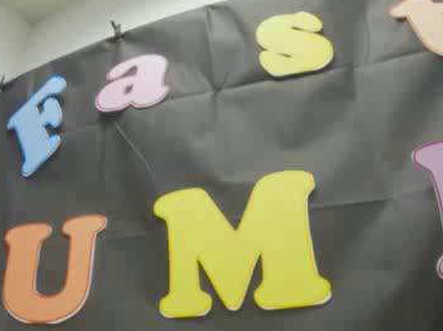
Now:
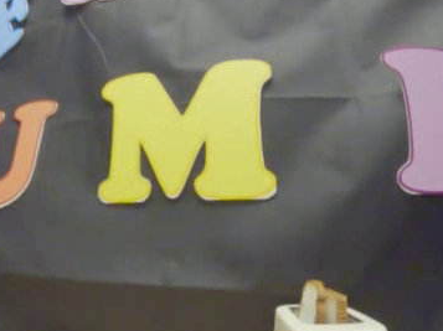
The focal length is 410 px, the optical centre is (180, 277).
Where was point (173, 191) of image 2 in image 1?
[233, 303]
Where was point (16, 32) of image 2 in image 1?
[53, 139]
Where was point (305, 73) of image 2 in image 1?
[344, 179]
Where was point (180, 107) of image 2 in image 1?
[233, 222]
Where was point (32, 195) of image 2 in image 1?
[91, 310]
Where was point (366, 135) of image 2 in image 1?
[405, 233]
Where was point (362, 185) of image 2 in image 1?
[407, 280]
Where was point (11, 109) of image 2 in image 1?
[58, 223]
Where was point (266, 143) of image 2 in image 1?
[317, 252]
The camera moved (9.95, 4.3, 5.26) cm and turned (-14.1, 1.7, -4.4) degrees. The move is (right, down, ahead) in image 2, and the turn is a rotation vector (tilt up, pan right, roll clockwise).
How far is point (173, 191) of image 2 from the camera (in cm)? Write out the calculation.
Same point in image 1: (233, 303)
Lens distortion: too large to triangulate
Depth by eye: about 72.7 cm
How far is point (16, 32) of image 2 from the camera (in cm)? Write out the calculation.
Same point in image 1: (53, 139)
Lens distortion: too large to triangulate
Depth by eye: about 90.1 cm
